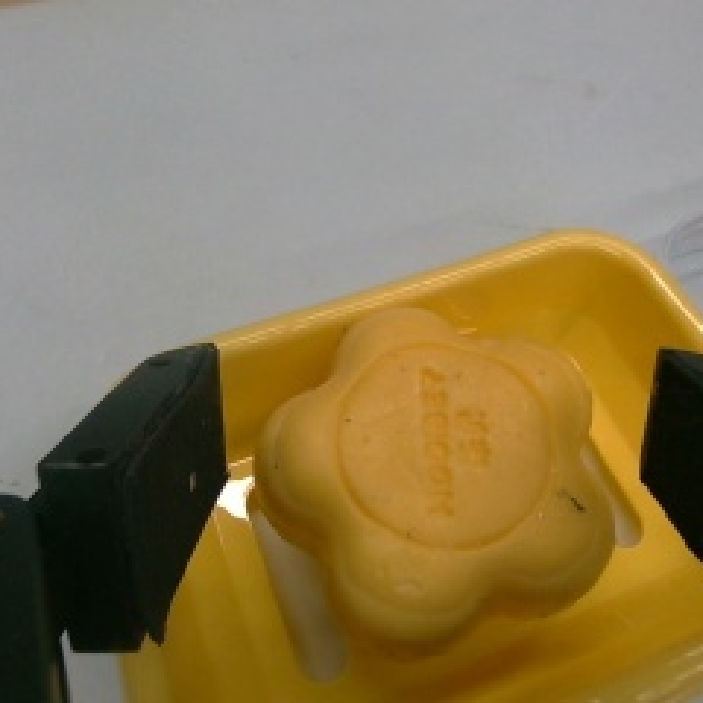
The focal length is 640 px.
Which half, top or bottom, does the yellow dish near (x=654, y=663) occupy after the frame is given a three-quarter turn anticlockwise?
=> bottom
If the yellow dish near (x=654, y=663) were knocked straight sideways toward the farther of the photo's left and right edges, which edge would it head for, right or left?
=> left
